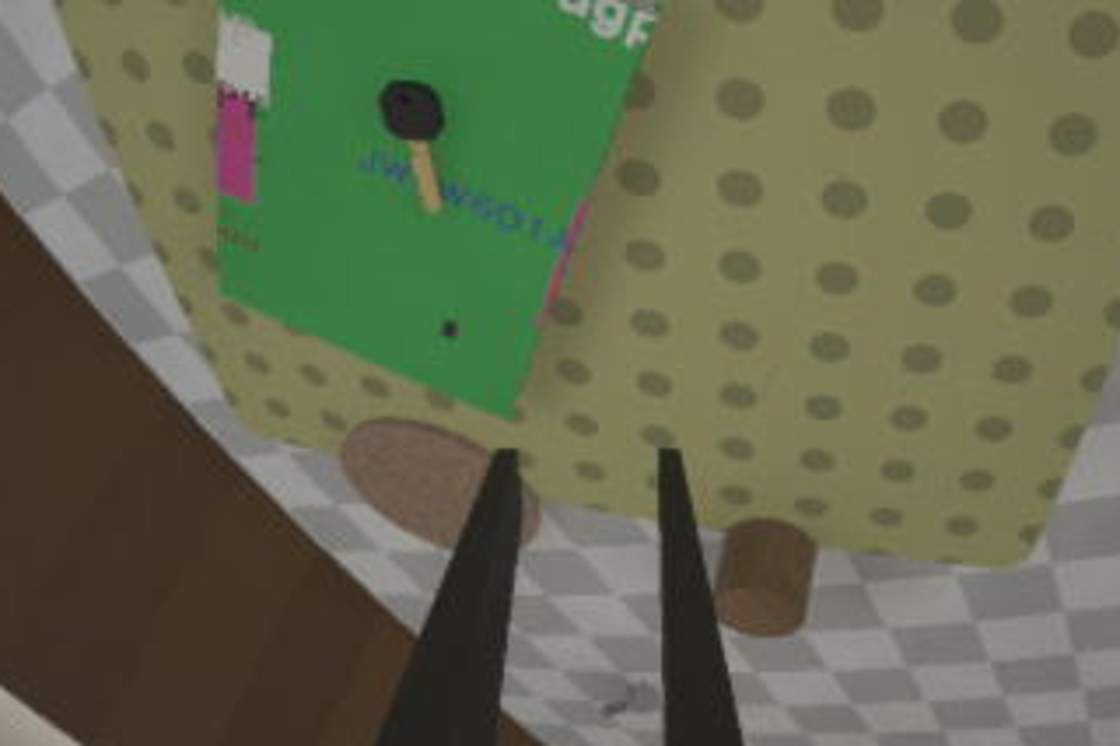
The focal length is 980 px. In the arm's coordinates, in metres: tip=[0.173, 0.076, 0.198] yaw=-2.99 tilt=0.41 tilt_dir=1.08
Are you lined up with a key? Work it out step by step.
Key: at (414, 124)
Going straight down, the gripper lands at: (715, 118)
Gap right in the picture ≈ -0.085 m
Gap up in the picture ≈ -0.004 m
Picture right, in the arm's axes = (cos(yaw), sin(yaw)) = (cos(-2.99), sin(-2.99)) = (-0.989, -0.151)
Picture up, in the arm's axes = (-sin(yaw), cos(yaw)) = (0.151, -0.989)
Move = gap right * picture right + gap up * picture up = -0.085 * (-0.989, -0.151) + (-0.004) * (0.151, -0.989) = (0.083, 0.017) m
Goal = tip + move = (0.173, 0.076) + (0.083, 0.017) = (0.256, 0.093) m
Distance to move = sqrt(0.083^2 + 0.017^2) = 0.085 m
Lined up (within 0.02 m)? 0.085 >= 0.02, so no
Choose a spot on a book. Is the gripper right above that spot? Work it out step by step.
Book: at (330, 159)
Going straight down, the gripper lands at: (715, 118)
Gap right in the picture ≈ -0.120 m
Gap up in the picture ≈ -0.025 m
Picture right, in the arm's axes = (cos(yaw), sin(yaw)) = (cos(-2.99), sin(-2.99)) = (-0.989, -0.151)
Picture up, in the arm's axes = (-sin(yaw), cos(yaw)) = (0.151, -0.989)
Move = gap right * picture right + gap up * picture up = -0.120 * (-0.989, -0.151) + (-0.025) * (0.151, -0.989) = (0.115, 0.043) m
Goal = tip + move = (0.173, 0.076) + (0.115, 0.043) = (0.288, 0.119) m
Distance to move = sqrt(0.115^2 + 0.043^2) = 0.123 m
Lined up (within 0.02 m)? 0.123 >= 0.02, so no
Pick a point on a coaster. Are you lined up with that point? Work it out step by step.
Coaster: at (425, 478)
Going straight down, the gripper lands at: (715, 118)
Gap right in the picture ≈ -0.122 m
Gap up in the picture ≈ -0.208 m
Picture right, in the arm's axes = (cos(yaw), sin(yaw)) = (cos(-2.99), sin(-2.99)) = (-0.989, -0.151)
Picture up, in the arm's axes = (-sin(yaw), cos(yaw)) = (0.151, -0.989)
Move = gap right * picture right + gap up * picture up = -0.122 * (-0.989, -0.151) + (-0.208) * (0.151, -0.989) = (0.089, 0.224) m
Goal = tip + move = (0.173, 0.076) + (0.089, 0.224) = (0.262, 0.300) m
Distance to move = sqrt(0.089^2 + 0.224^2) = 0.241 m
Lined up (within 0.02 m)? 0.241 >= 0.02, so no
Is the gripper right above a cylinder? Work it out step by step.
Cylinder: at (764, 579)
Going straight down, the gripper lands at: (715, 118)
Gap right in the picture ≈ 0.036 m
Gap up in the picture ≈ -0.187 m
Picture right, in the arm's axes = (cos(yaw), sin(yaw)) = (cos(-2.99), sin(-2.99)) = (-0.989, -0.151)
Picture up, in the arm's axes = (-sin(yaw), cos(yaw)) = (0.151, -0.989)
Move = gap right * picture right + gap up * picture up = 0.036 * (-0.989, -0.151) + (-0.187) * (0.151, -0.989) = (-0.064, 0.180) m
Goal = tip + move = (0.173, 0.076) + (-0.064, 0.180) = (0.109, 0.256) m
Distance to move = sqrt((-0.064)^2 + 0.180^2) = 0.191 m
Lined up (within 0.02 m)? 0.191 >= 0.02, so no
